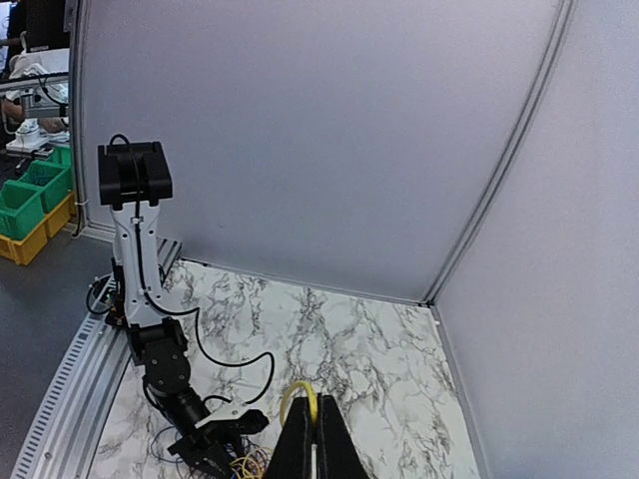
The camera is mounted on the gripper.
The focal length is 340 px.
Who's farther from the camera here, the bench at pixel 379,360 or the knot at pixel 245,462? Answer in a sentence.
The farther one is the bench.
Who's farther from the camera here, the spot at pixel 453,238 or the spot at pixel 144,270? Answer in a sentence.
The farther one is the spot at pixel 453,238.
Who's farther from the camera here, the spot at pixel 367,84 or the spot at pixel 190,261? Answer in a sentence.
The farther one is the spot at pixel 190,261.
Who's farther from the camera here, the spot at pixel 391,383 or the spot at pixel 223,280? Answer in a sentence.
The farther one is the spot at pixel 223,280.
